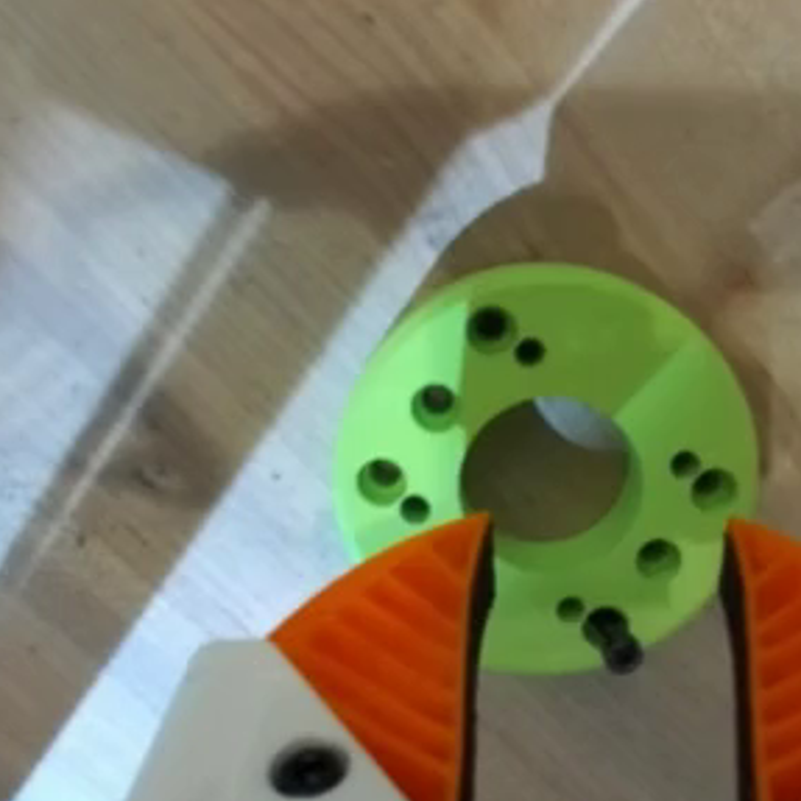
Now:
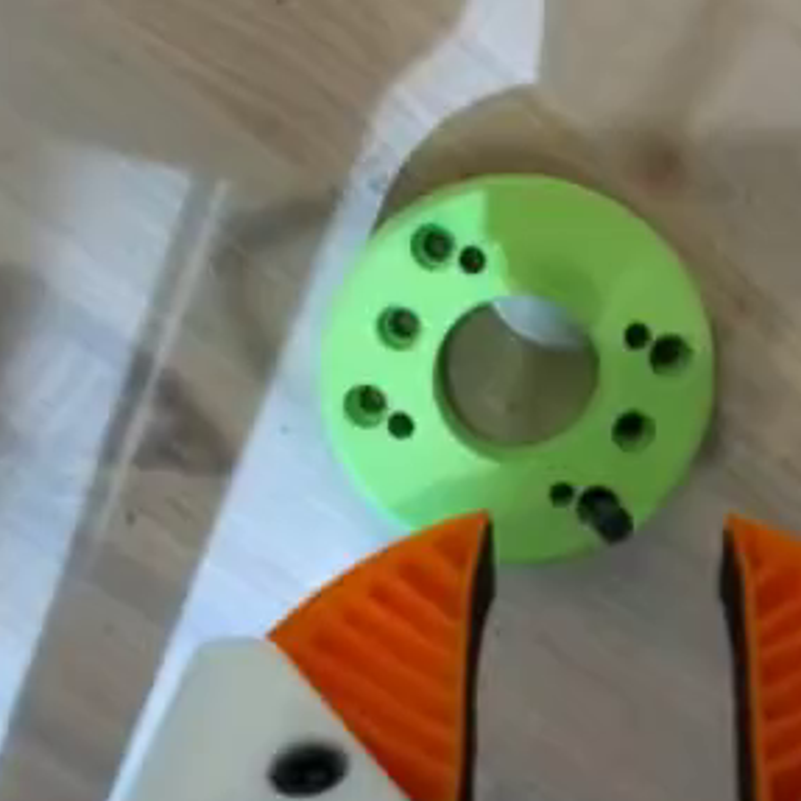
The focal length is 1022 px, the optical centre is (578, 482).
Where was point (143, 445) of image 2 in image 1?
[113, 464]
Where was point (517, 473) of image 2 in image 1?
[527, 580]
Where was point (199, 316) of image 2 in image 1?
[207, 341]
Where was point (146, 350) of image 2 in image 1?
[138, 364]
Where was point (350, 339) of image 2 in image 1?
[376, 405]
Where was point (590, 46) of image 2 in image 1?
[693, 145]
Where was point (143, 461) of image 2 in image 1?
[109, 482]
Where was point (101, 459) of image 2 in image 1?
[61, 470]
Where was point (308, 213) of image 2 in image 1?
[352, 257]
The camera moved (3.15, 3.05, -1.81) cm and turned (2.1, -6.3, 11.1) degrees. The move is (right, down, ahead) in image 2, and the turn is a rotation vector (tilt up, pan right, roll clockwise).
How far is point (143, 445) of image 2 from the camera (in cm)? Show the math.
In image 1: (113, 464)
Lens distortion: small
With the camera's turn undone = (113, 464) rotated by (-2.1, 6.3, -11.1) degrees = (250, 577)
Shift in y = 577 - 445 = 132 px
Pixels from centre = 577 - 482 = 95 px
Depth = (focal length * move down - pixels from centre * move ahead) / shift = (1022 * 3.05 - 95 * (-1.81)) / 132 = (3117.1 - (-171.95)) / 132 = 3289.05 / 132 = 24.9 cm
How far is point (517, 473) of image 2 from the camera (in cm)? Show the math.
In image 1: (527, 580)
Lens distortion: small
With the camera's turn undone = (527, 580) rotated by (-2.1, 6.3, -11.1) degrees = (662, 615)
Shift in x = 662 - 517 = 145 px
Pixels from centre = 662 - 578 = 84 px
Depth = (focal length * move right - pixels from centre * move ahead) / shift = (1022 * 3.15 - 84 * (-1.81)) / 145 = (3219.3 - (-152.04)) / 145 = 3371.34 / 145 = 23.3 cm
